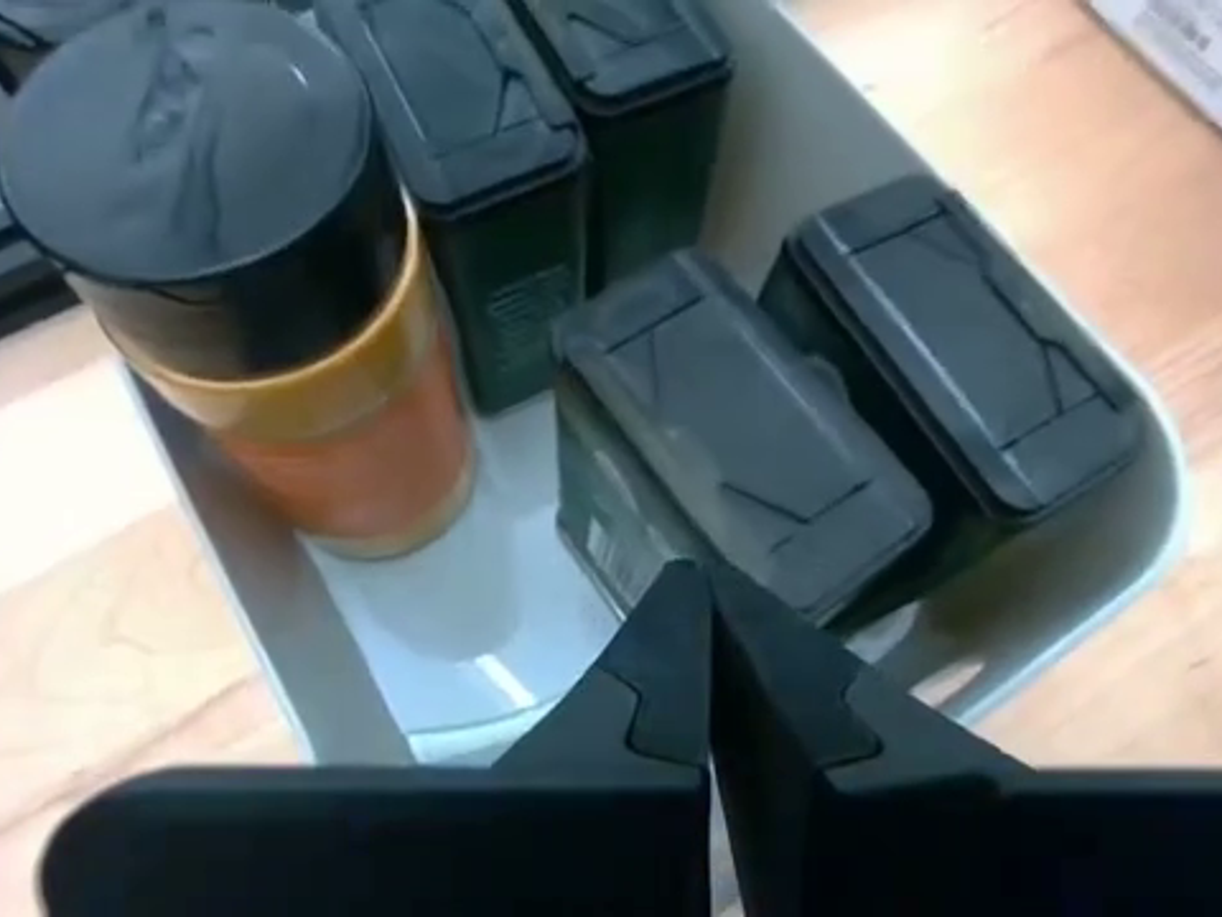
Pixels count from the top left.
Q1. Should someone behind the camera, looking the same way, grab the dark flat-lidded jar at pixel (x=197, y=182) with their right or left hand if they want to reach across their body?
A1. right

Q2. If you guide a person facing the camera toward the dark flat-lidded jar by clock directions, with 12 straight ahead, is it closer to 9 o'clock or 3 o'clock?
A2. 3 o'clock

